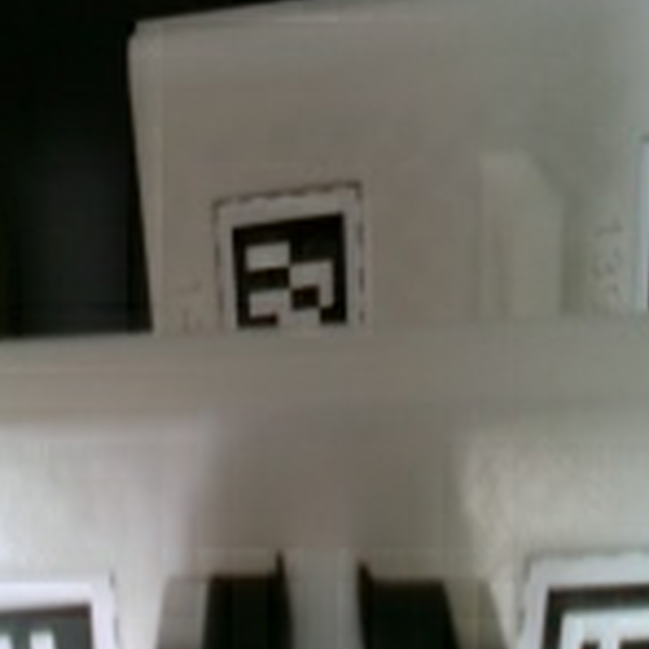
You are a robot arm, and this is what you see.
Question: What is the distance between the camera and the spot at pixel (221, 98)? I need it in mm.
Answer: 115 mm, roughly.

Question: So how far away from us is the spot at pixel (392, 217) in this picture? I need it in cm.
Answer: About 12.2 cm from the camera.

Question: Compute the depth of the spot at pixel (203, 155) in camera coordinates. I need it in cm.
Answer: Depth: 11.7 cm.

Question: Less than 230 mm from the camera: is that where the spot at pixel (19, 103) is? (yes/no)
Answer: yes

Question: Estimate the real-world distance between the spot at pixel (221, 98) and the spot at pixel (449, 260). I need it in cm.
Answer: roughly 4.3 cm

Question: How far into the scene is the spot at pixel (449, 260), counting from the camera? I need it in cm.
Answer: 12.5 cm, roughly.

